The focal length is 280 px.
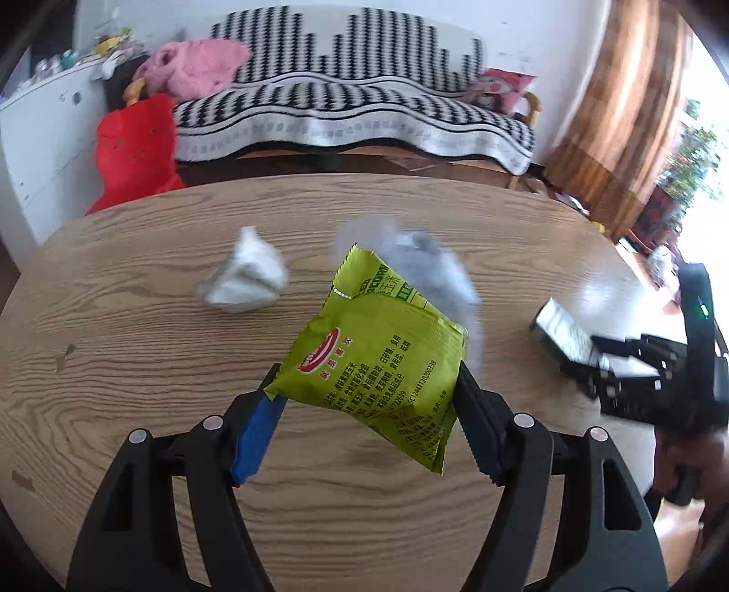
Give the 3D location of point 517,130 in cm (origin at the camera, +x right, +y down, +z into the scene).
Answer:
(62.4, -68.0, 87.8)

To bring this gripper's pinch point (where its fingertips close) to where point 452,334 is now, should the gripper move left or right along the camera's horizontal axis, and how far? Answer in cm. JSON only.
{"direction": "right", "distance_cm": 3.2}

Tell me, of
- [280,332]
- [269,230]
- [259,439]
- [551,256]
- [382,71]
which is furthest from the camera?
[382,71]

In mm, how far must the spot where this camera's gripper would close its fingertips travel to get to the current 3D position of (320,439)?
75

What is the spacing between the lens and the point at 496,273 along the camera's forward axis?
293 mm

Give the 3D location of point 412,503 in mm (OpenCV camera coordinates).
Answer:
(30, 133, 142)

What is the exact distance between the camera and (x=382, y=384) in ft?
0.30

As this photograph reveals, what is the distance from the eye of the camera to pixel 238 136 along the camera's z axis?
0.74 meters

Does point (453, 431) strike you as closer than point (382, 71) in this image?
Yes

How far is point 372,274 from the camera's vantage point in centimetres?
11.4

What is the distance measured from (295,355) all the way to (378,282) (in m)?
0.04

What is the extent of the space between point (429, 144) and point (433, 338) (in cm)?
96.2

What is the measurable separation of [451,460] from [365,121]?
0.93 metres

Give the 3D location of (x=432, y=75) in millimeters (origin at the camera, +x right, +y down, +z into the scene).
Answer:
(339, -1123, 1073)

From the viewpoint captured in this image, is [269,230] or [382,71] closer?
[269,230]

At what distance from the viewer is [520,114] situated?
928mm

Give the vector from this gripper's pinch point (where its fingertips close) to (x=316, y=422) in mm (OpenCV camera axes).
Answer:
(-32, 50, 42)

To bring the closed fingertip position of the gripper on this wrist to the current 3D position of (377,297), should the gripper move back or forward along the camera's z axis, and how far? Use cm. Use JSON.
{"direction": "back", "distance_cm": 2.6}

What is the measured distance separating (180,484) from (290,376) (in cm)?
14.5

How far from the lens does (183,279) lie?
9.32 inches

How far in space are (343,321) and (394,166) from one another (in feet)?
5.04

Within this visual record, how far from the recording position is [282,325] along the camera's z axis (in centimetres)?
22.0

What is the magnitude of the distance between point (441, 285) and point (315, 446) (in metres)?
0.14

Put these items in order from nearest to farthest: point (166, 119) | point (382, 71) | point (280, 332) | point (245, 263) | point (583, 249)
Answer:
1. point (245, 263)
2. point (280, 332)
3. point (583, 249)
4. point (166, 119)
5. point (382, 71)

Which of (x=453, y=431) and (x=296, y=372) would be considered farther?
(x=453, y=431)

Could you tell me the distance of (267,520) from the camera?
0.12 meters

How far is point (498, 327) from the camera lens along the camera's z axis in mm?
243
